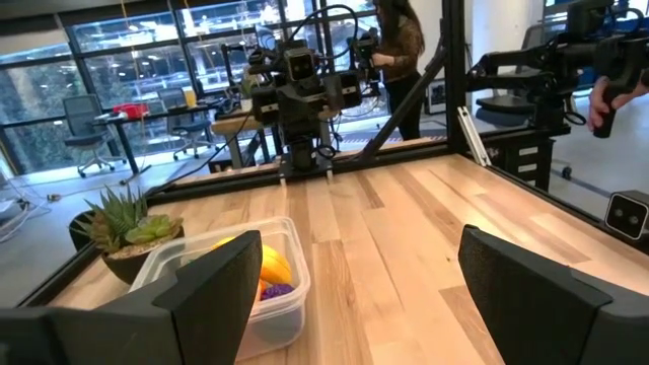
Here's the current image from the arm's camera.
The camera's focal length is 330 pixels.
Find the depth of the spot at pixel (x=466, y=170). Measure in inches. ~26.2 in.
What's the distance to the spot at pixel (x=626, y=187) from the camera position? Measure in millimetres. ~2282 mm.
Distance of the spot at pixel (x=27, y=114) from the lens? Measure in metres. ~3.864 m.
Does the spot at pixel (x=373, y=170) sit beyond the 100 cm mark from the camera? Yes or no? No.
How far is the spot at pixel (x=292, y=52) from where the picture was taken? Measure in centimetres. ~56.5 cm.
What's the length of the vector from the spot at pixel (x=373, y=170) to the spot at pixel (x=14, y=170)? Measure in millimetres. ~5076 mm.
